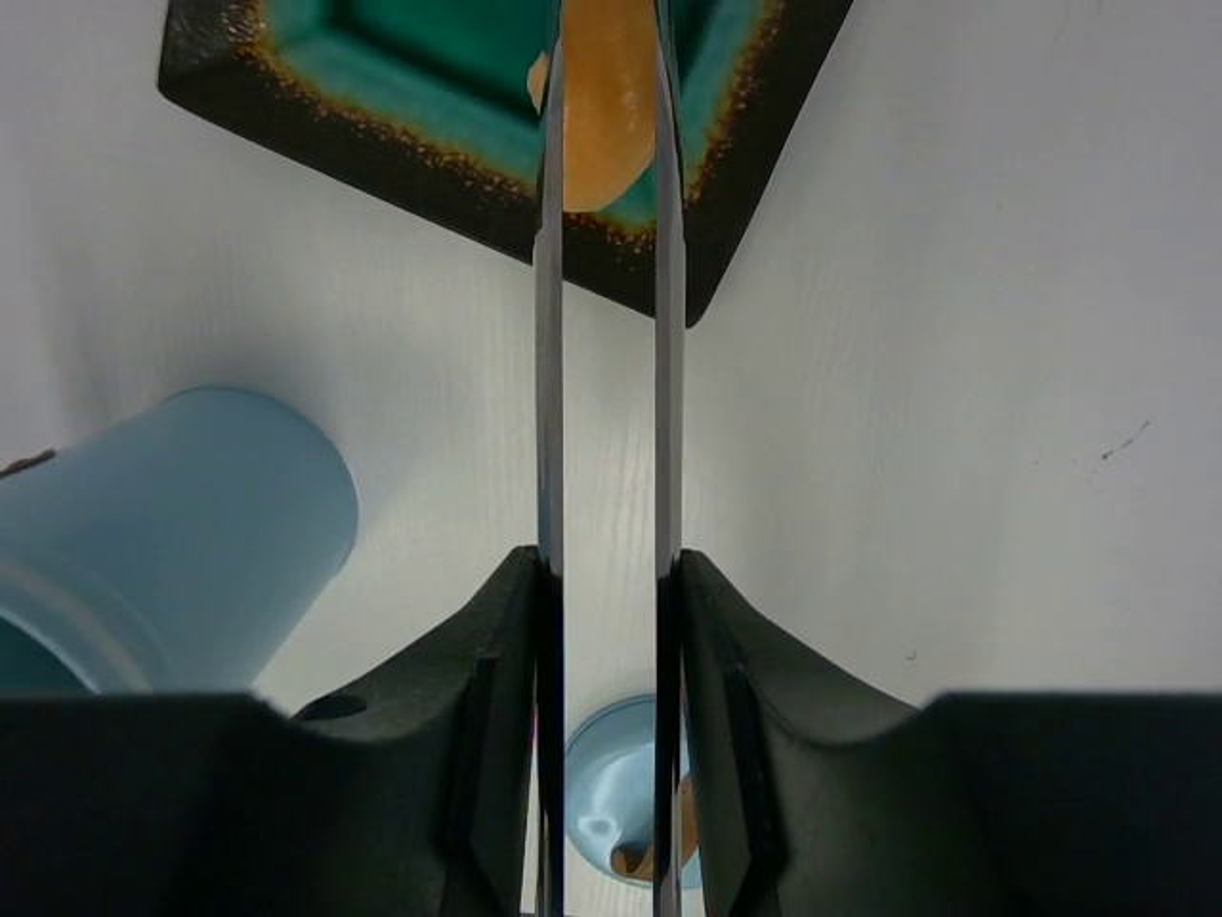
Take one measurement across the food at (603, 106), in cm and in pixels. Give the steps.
Real size: about 2.2 cm
Opposite edges: (566, 106), (653, 106)
Size in the image = 653 - 566 = 87 px
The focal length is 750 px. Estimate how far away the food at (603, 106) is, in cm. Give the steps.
Depth = focal length * real size / size in the image = 750 * 2.2 / 87 = 19.0 cm
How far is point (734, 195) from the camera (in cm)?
25.9
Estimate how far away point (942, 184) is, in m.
0.275
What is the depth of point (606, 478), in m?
0.322
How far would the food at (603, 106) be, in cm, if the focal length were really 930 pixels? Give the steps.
Depth = focal length * real size / size in the image = 930 * 2.2 / 87 = 23.5 cm
